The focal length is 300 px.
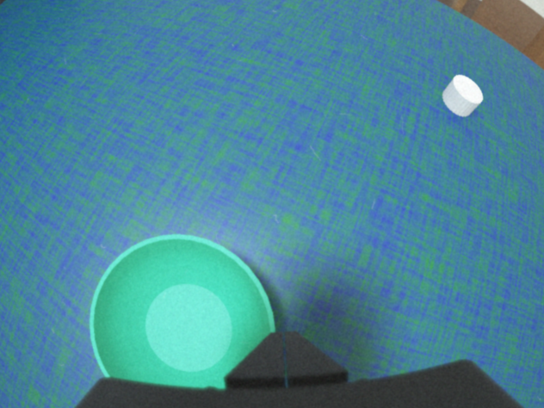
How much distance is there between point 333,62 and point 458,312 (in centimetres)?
29.6

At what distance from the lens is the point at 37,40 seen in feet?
1.060

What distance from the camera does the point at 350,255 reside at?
0.239 m

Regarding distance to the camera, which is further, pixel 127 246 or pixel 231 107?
pixel 231 107

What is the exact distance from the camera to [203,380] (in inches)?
7.47

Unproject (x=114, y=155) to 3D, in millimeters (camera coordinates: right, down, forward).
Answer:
(-152, -46, 259)

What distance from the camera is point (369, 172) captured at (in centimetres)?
26.7

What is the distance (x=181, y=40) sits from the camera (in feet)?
1.045

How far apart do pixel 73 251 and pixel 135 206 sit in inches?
2.86

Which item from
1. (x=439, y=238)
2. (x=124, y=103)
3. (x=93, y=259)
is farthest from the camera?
(x=124, y=103)

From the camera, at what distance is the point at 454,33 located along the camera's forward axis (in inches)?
14.78

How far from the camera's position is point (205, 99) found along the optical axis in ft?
0.939

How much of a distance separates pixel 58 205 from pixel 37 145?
8.8 centimetres

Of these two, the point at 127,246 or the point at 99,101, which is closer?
the point at 127,246

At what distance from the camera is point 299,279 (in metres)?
0.230

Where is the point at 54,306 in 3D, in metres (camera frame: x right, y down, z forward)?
(-0.192, 0.088, 0.206)

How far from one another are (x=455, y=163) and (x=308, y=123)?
166 millimetres
